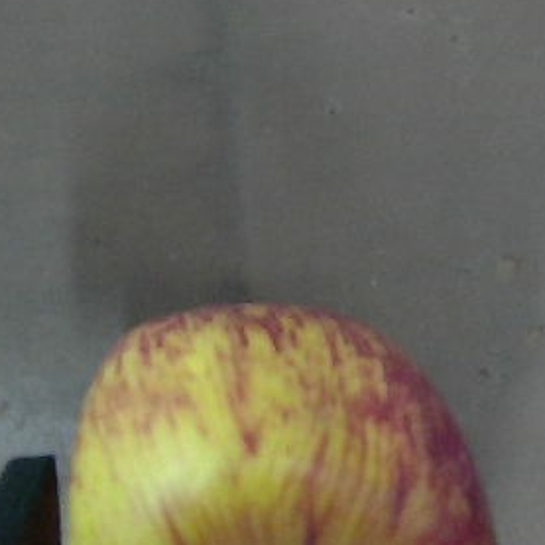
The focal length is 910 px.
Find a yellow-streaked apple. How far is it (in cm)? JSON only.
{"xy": [270, 465], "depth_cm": 10.5}
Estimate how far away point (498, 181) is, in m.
0.169
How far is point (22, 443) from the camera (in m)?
0.169
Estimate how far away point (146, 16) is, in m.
0.167
